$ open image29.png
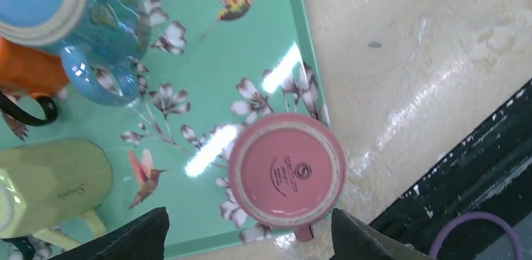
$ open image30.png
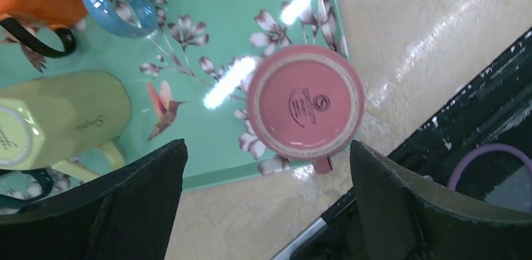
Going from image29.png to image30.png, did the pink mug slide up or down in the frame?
up
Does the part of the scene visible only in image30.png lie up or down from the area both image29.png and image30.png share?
down
